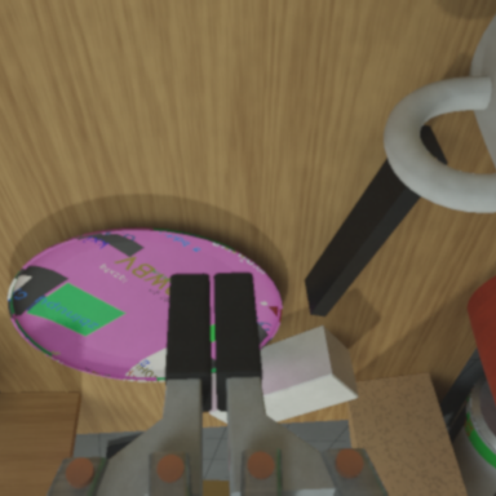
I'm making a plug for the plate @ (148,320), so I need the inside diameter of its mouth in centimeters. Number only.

13

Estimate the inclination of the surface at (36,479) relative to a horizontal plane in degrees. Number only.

90

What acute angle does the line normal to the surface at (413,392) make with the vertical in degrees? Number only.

90

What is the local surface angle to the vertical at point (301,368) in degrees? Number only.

0

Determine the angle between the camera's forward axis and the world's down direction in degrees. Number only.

50

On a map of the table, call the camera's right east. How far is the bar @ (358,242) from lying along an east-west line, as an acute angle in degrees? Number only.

71

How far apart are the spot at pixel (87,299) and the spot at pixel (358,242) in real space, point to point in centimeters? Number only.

14

